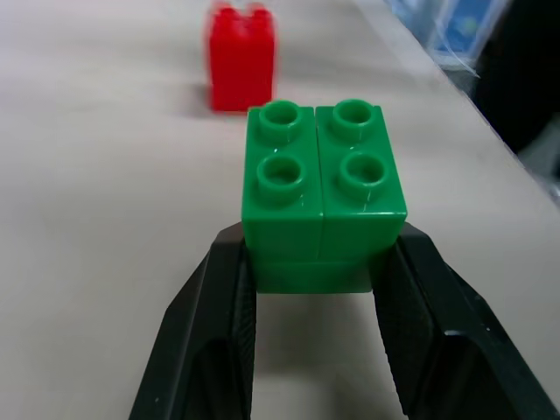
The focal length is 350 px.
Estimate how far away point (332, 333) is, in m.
0.088
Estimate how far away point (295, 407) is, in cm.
8.3
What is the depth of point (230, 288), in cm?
6.6
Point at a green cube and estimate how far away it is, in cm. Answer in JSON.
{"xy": [283, 201], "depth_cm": 7.0}
